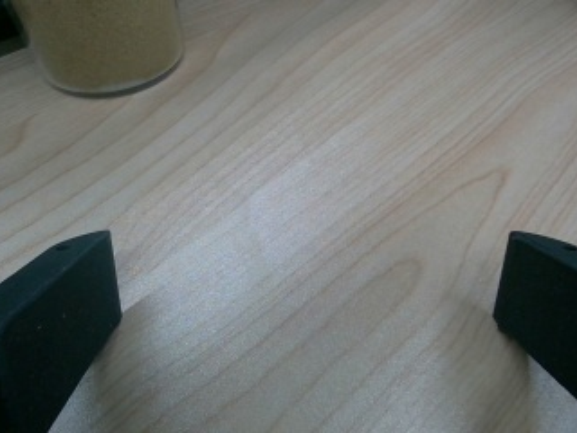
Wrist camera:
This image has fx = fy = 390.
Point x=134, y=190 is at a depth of 0.112 metres.
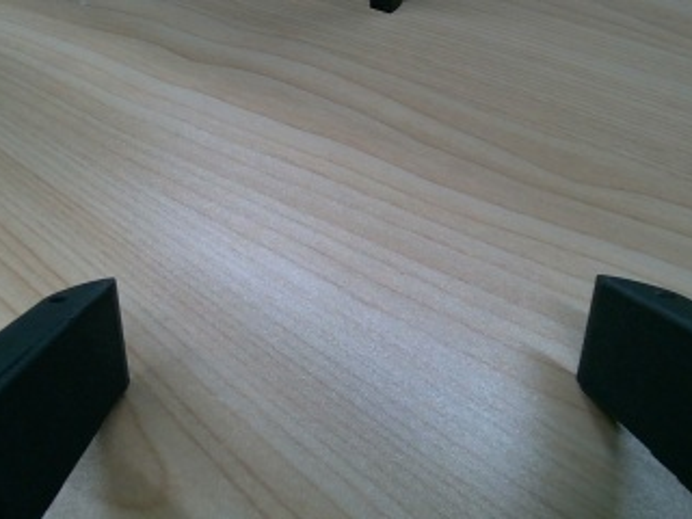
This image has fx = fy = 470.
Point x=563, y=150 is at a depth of 0.168 metres.
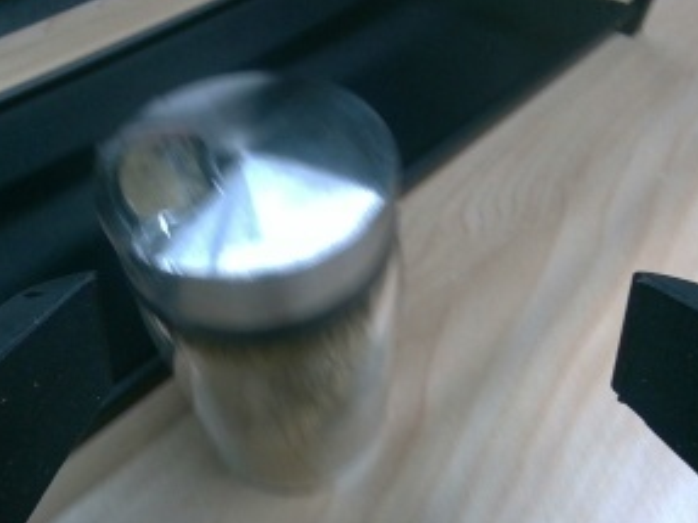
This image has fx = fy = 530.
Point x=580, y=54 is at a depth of 0.267 metres.
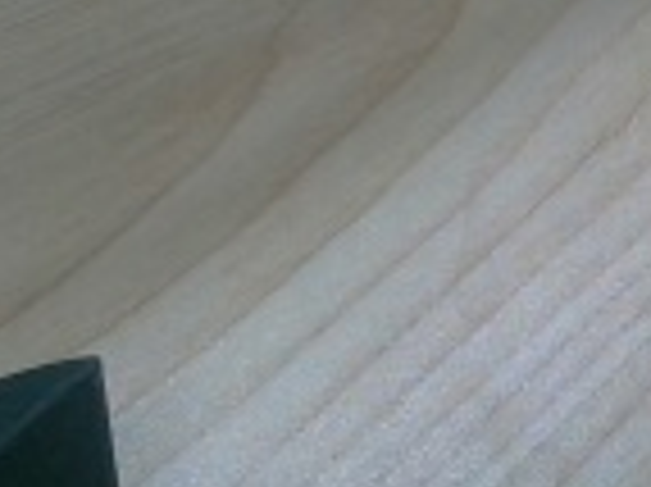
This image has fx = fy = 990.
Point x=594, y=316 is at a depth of 0.104 metres.
